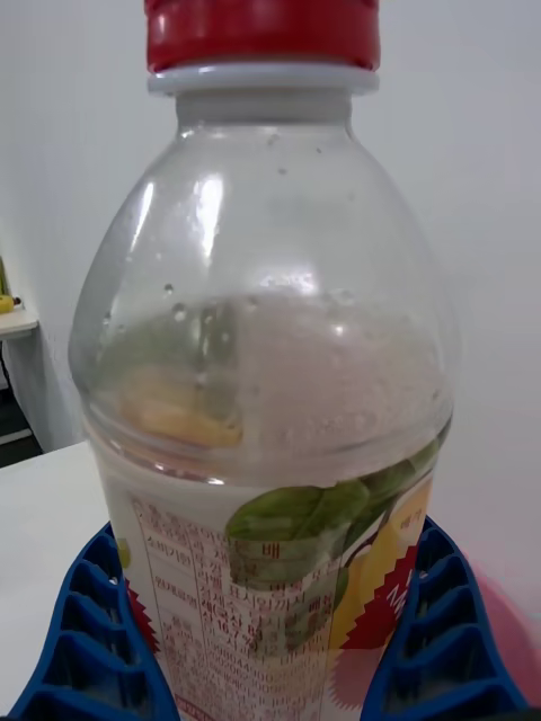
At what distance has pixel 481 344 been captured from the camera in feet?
0.830

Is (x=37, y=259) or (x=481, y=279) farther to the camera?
(x=37, y=259)

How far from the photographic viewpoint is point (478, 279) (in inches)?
9.67

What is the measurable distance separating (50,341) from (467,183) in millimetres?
1390

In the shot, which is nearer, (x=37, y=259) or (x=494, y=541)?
(x=494, y=541)

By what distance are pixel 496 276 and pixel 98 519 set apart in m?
0.654

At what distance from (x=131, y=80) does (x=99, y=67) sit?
0.104m

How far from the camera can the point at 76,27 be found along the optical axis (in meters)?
0.615

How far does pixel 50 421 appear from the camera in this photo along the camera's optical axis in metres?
1.860

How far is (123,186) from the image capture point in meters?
0.624

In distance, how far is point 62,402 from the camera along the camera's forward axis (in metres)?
1.515

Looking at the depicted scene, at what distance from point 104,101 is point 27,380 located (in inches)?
70.83

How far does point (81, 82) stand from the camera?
650 mm

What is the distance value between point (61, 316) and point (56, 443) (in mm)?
921

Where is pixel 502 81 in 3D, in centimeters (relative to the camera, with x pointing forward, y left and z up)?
(21.3, -11.5, 13.8)

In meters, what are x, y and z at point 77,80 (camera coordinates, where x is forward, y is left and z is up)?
(0.663, 0.286, 0.430)

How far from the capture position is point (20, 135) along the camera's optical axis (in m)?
0.995

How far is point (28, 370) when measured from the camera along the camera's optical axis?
1.951 m

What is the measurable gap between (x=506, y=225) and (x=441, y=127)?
6.7 centimetres

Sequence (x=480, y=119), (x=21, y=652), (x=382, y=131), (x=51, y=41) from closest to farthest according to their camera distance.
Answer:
(x=480, y=119)
(x=382, y=131)
(x=21, y=652)
(x=51, y=41)

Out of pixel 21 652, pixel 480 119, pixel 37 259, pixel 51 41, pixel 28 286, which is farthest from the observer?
pixel 28 286

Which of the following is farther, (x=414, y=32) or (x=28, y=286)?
(x=28, y=286)

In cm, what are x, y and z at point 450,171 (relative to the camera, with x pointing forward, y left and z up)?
(24.3, -10.2, 10.6)
